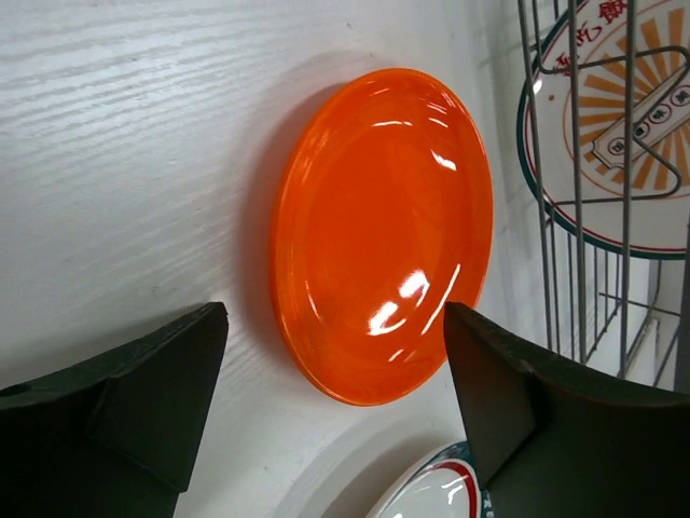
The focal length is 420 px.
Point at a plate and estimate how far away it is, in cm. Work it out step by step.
Location: (384, 213)
Edge pixels: (360, 403), (402, 69)
Span in pixels = √((402 − 360)² + (403 − 69)²) = 337 px
True span ≈ 14.4 cm
Depth = focal length × true span / span in pixels = 420 × 14.4 / 337 = 17.9 cm
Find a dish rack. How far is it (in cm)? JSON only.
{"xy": [595, 317], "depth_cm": 46.9}
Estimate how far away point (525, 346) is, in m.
0.098
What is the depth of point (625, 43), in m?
0.224
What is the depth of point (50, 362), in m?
0.117
